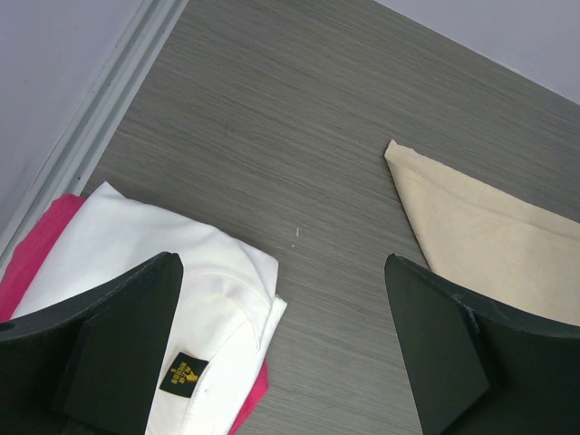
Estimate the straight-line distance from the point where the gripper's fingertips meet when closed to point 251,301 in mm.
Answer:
213

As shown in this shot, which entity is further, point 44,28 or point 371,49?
point 371,49

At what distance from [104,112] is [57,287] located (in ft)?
0.750

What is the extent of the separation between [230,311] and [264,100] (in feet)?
0.879

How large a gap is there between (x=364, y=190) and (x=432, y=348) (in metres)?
0.369

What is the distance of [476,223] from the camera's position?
47.9 cm

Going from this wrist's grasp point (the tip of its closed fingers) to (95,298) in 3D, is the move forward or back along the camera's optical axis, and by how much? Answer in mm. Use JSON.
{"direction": "back", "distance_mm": 57}

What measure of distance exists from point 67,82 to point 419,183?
45.2cm

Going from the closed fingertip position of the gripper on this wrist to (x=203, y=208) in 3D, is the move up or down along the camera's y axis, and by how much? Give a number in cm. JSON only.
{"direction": "up", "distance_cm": 3.1}

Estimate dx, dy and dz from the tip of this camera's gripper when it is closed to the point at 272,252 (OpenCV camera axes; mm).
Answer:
(-19, 21, 273)

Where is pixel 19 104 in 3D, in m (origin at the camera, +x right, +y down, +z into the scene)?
(-0.273, -0.116, 0.354)

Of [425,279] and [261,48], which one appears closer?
[425,279]

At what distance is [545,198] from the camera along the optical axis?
0.511m

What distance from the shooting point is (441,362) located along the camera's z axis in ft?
0.318

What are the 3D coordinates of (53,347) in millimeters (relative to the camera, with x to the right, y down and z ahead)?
(-46, 25, 68)

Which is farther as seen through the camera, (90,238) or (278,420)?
(278,420)

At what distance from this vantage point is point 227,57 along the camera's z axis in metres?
0.458

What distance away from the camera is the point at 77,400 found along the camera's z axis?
0.076 metres

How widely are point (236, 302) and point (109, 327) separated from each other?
26.4 centimetres

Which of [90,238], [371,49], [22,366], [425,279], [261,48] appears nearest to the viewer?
[22,366]

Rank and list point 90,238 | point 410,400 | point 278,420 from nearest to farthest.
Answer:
1. point 90,238
2. point 278,420
3. point 410,400

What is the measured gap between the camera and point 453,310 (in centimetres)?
9.0

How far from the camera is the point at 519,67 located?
53.3 cm

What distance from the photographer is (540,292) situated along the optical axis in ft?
1.568

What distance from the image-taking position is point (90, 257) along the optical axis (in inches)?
13.05

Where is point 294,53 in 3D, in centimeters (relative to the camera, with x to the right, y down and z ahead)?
(0.4, -22.3, 47.8)

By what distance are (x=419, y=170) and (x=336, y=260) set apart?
0.559ft
